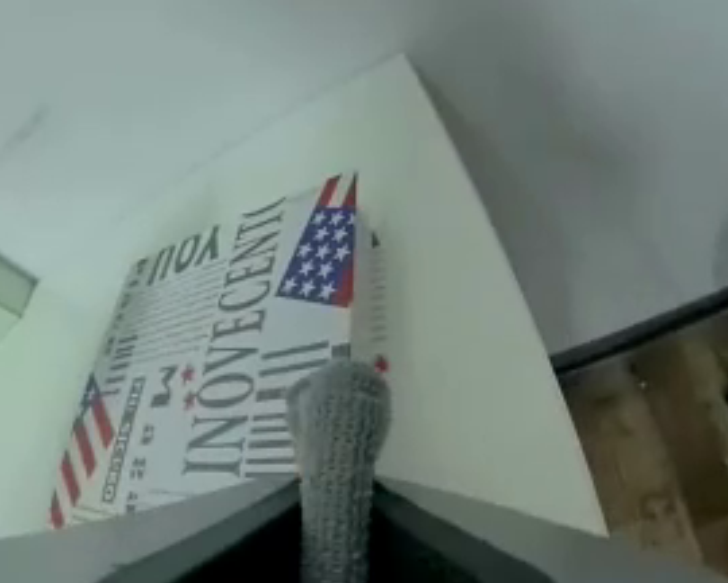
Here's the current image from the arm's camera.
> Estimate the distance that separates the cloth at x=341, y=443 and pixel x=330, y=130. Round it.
25 centimeters
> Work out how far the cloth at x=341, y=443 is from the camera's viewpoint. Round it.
9 centimeters
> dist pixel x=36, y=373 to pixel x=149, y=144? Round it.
26 centimeters
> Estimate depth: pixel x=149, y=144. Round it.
35 centimeters
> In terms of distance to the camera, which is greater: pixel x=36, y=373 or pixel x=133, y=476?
pixel x=36, y=373
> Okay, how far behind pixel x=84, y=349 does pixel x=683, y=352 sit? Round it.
44 centimeters
